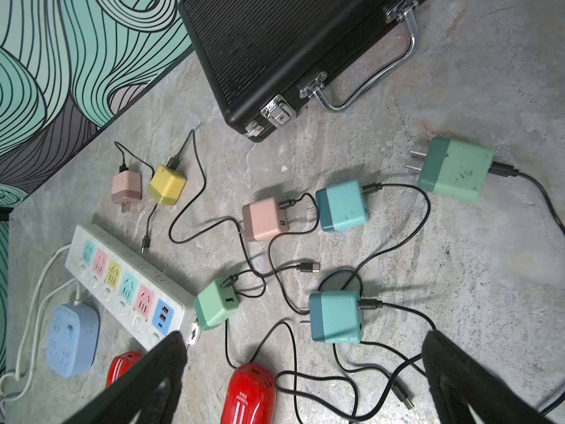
Q1. Hey, which is nearer the camera, the teal charger @ (x=336, y=317) or the spot at (x=116, y=86)?
A1. The teal charger @ (x=336, y=317) is closer.

Q2. Hey, which is nearer the camera, the light-green charger @ (x=216, y=305) or the spot at (x=125, y=115)?
A2. The light-green charger @ (x=216, y=305) is closer.

Q3. Hey, which is nearer the camera, the red shaver @ (x=248, y=397) or the spot at (x=456, y=346)?
A3. The spot at (x=456, y=346) is closer.

Q4. Hey, which is nearer the camera, the spot at (x=489, y=343) or the spot at (x=428, y=369)?
A4. The spot at (x=428, y=369) is closer.

Q5. Hey, which is nearer the camera, the spot at (x=350, y=93) or the spot at (x=532, y=87)?
A5. The spot at (x=532, y=87) is closer.

Q6. Let me check the distance from the light-green charger @ (x=216, y=305) to the red shaver @ (x=248, y=397).
A6. About 92 mm.

